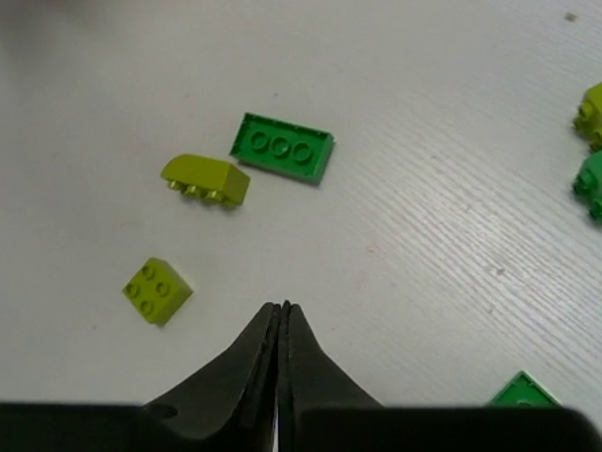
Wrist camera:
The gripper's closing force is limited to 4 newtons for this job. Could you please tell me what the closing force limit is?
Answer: 4 newtons
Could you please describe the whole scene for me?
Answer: Several green and yellow-green toy building bricks are scattered over a pale, slightly marked surface. The dark tips of a gripper reach in from the bottom edge, and some of the bricks are cut off by the edges of the photo.
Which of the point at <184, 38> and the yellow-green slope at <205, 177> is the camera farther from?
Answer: the point at <184, 38>
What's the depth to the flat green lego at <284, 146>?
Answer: 35.1 cm
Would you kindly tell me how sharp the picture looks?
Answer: Slightly soft and blurry
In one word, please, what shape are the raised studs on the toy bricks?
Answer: Round
